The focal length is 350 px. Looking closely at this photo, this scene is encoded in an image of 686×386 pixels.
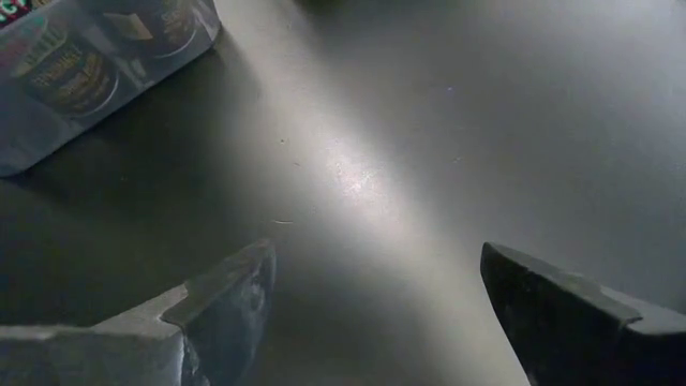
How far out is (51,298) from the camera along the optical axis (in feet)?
0.65

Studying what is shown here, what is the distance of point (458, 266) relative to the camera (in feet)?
0.66

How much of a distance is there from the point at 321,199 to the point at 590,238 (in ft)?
0.53

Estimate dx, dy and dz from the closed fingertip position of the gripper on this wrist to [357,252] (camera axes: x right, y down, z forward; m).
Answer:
(-0.004, 0.016, 0.094)

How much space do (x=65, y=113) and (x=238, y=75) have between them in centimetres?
10.2

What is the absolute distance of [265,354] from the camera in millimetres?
189

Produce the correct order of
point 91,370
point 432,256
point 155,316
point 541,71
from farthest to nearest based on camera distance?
point 541,71 → point 432,256 → point 155,316 → point 91,370

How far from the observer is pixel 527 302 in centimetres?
8.2

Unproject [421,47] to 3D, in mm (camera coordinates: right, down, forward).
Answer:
(52, -102, 239)

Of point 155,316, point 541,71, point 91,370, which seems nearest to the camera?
point 91,370

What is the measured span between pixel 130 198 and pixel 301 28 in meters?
0.16

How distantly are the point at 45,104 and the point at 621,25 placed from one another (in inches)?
14.52

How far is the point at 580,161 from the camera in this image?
21.6 centimetres

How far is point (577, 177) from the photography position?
0.700 feet

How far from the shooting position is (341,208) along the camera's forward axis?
21.0cm

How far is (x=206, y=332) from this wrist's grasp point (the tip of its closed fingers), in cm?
5.9

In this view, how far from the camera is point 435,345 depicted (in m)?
0.19

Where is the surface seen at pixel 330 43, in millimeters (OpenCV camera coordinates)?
(-11, -105, 240)

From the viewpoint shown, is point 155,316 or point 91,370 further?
point 155,316

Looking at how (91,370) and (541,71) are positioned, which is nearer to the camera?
(91,370)

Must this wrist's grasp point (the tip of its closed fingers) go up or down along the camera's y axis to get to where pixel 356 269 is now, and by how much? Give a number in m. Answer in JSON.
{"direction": "down", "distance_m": 0.025}

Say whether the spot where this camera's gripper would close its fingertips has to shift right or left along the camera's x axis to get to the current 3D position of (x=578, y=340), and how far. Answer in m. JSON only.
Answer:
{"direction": "right", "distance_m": 0.035}

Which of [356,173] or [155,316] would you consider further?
[356,173]

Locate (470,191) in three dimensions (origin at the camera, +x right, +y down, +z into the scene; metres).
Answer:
(0.076, -0.002, 0.212)

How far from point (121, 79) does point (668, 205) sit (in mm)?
340

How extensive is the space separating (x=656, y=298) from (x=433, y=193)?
138 mm

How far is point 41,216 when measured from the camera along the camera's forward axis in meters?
0.21
